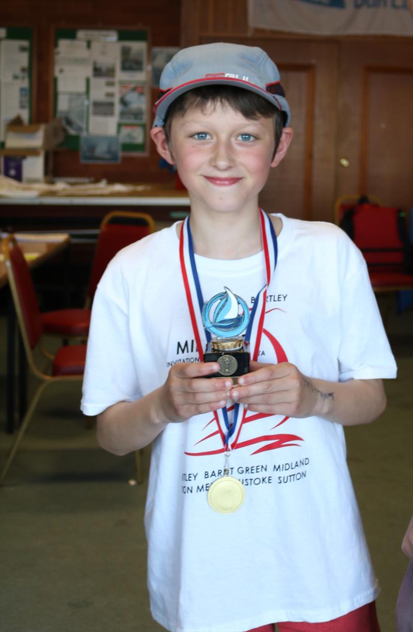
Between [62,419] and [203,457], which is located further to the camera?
[62,419]

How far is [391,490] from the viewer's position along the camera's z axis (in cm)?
288

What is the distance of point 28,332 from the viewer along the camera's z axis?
2828 millimetres

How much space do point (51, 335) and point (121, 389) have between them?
2360 millimetres

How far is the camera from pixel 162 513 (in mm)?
1122

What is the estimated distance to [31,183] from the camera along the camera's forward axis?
6074 millimetres

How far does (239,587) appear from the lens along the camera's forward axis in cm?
108

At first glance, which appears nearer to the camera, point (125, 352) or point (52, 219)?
point (125, 352)

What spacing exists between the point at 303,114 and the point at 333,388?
5.69m

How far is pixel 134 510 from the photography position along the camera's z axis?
2719mm

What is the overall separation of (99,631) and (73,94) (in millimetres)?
5764

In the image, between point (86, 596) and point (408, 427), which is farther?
point (408, 427)

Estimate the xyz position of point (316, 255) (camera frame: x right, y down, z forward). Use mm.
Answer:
(166, -92, 1148)

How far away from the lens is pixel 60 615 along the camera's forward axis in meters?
2.08

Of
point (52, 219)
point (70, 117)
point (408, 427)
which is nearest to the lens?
point (408, 427)

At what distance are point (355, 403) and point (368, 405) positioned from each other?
0.03 m

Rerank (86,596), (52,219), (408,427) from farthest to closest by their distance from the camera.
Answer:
(52,219) > (408,427) > (86,596)

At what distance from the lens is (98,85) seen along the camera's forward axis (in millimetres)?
6973

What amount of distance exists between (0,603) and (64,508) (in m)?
0.62

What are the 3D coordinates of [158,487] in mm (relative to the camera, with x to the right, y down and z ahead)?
(-70, 252, 1121)

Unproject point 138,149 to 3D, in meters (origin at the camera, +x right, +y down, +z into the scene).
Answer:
(-0.63, -1.54, 7.05)

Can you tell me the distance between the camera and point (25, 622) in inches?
80.6

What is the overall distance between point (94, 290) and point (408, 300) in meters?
3.61
